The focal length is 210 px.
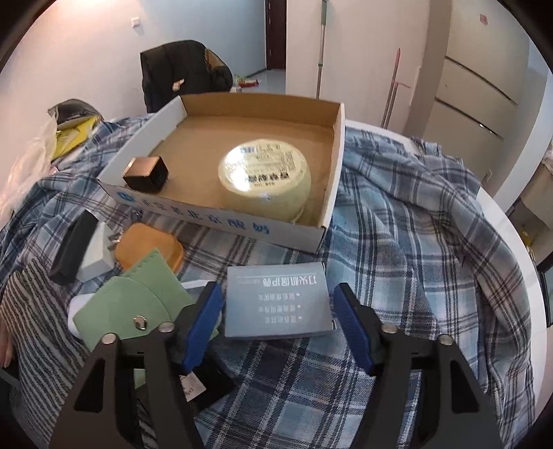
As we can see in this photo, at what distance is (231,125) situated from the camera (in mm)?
257

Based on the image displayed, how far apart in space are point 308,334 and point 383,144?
0.798 ft

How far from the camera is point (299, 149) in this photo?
226mm

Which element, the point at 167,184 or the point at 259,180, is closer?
the point at 259,180

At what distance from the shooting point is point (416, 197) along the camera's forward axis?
0.576ft

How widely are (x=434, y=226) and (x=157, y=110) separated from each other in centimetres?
161.4

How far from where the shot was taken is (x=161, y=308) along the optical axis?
111mm

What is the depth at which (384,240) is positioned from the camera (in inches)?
6.12

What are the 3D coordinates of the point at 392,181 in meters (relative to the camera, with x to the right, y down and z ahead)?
(0.127, -0.053, 0.201)

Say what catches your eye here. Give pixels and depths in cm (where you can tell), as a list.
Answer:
- green snap pouch (135, 304): 10.7 cm
- plaid cloth (414, 241): 16.6 cm
- round pale-yellow tin (264, 180): 13.9 cm
- cardboard tray (214, 215): 14.9 cm
- orange case (149, 247)
- small black cube box (145, 173): 17.6 cm

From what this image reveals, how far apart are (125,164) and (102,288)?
6.49 inches

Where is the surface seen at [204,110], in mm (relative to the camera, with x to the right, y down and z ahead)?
(-106, -179, 266)

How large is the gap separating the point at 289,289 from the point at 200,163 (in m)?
0.172

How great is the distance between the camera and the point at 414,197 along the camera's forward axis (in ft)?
0.584

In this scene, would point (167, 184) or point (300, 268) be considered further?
point (167, 184)

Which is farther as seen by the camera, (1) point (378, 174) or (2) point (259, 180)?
(1) point (378, 174)

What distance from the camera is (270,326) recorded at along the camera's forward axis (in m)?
0.111

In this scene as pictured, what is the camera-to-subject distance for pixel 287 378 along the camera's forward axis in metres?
0.107
